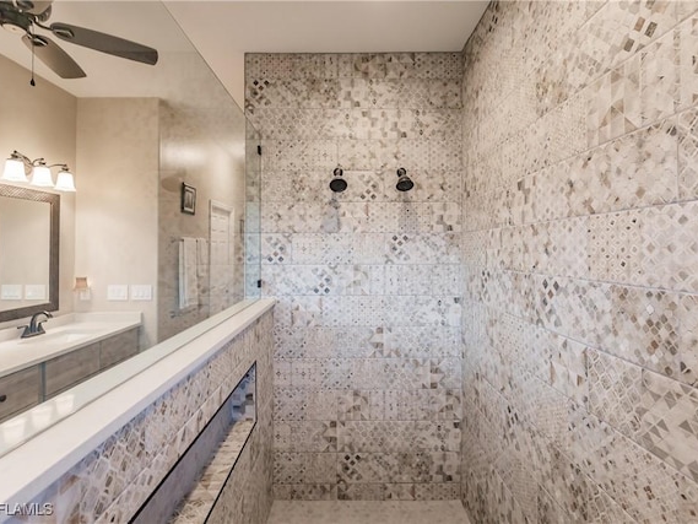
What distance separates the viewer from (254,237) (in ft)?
8.19

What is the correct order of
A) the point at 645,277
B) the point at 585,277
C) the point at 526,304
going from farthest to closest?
the point at 526,304
the point at 585,277
the point at 645,277

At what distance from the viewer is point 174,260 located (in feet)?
5.01

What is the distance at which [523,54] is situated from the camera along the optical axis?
1569mm

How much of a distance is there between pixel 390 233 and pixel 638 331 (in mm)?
1661

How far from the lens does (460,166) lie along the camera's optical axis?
8.09 feet

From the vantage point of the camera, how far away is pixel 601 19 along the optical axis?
106cm

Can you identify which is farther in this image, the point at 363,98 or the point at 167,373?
the point at 363,98

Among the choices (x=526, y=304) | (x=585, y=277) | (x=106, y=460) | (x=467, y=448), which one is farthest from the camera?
(x=467, y=448)

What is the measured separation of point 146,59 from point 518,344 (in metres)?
1.85

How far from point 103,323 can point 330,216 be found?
1592 mm

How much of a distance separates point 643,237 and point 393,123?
1.84 meters

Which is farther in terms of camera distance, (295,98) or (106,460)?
(295,98)

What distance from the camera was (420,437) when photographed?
8.12 feet

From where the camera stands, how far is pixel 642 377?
923 mm

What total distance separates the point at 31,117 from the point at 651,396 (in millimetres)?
1594

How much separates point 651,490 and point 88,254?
157cm

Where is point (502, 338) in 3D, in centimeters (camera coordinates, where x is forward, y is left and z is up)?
(180, -75, -37)

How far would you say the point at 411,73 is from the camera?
2.47 metres

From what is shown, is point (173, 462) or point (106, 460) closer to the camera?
point (106, 460)

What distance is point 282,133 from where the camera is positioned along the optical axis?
98.9 inches

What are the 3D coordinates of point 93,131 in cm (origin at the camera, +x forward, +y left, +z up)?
(104, 69, 35)

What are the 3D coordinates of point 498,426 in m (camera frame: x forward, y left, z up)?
(1.84, -0.75, -0.82)
